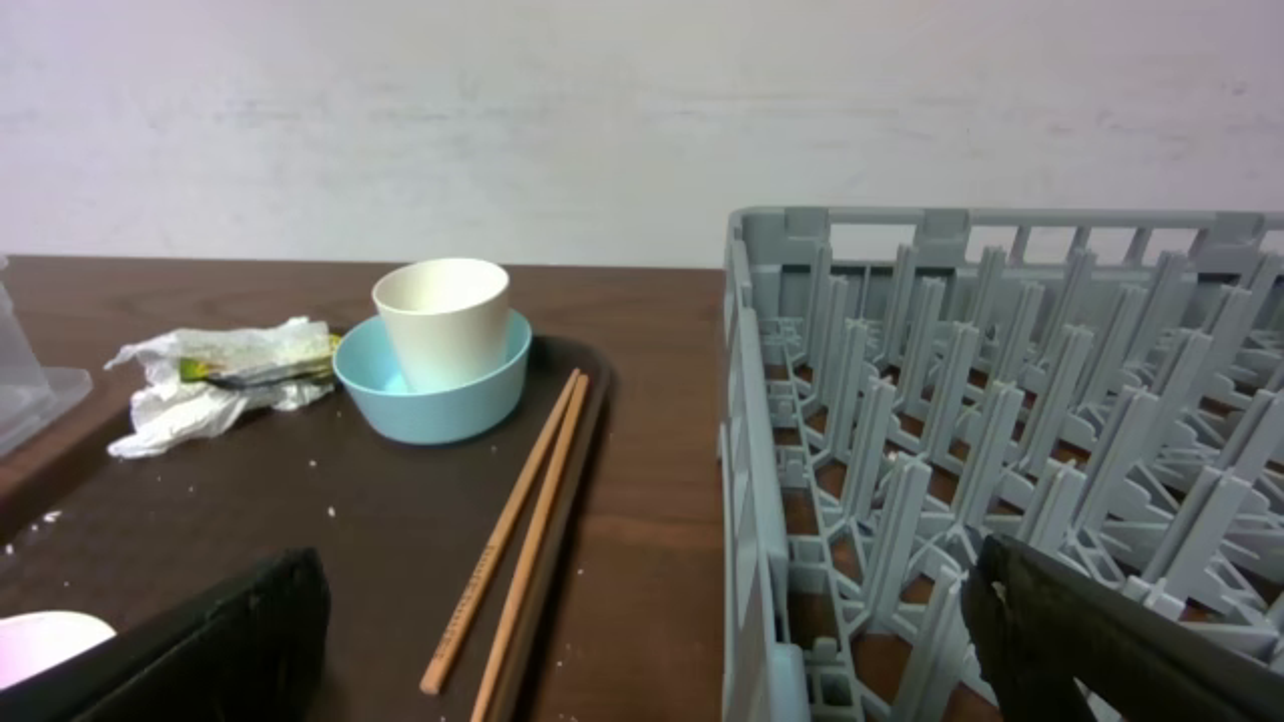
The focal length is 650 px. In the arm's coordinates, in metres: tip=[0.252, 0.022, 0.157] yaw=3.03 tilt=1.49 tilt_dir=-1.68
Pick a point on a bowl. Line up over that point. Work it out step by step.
Bowl: at (416, 418)
Spot straight below the gripper: below the image
Offset right in the image ≈ -0.131 m
Offset up in the image ≈ 0.236 m
Image right, in the arm's axes = (cos(yaw), sin(yaw)) = (cos(3.03), sin(3.03)) = (-0.994, 0.111)
Image up, in the arm's axes = (-sin(yaw), cos(yaw)) = (-0.111, -0.994)
Move = offset right · image right + offset up · image up = -0.131 · (-0.994, 0.111) + 0.236 · (-0.111, -0.994) = (0.104, -0.249) m
New position = tip + move = (0.252, 0.022) + (0.104, -0.249) = (0.356, -0.227) m
Length of the move = √(0.104² + (-0.249)²) = 0.270 m
Lined up already (within 0.02 m)? 0.270 ≥ 0.02, so no
